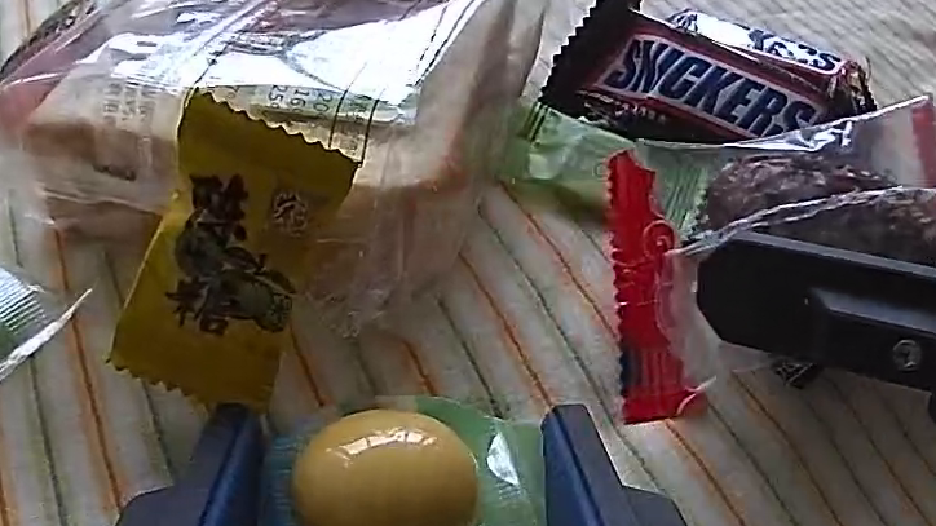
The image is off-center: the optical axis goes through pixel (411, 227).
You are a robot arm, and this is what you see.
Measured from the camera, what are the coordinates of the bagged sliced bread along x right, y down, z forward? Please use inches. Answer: [-0.7, -0.9, 5.0]
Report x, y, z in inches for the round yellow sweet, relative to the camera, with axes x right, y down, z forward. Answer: [-0.1, 1.6, 4.1]
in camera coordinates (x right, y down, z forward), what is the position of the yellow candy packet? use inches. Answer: [-1.1, 0.3, 4.7]
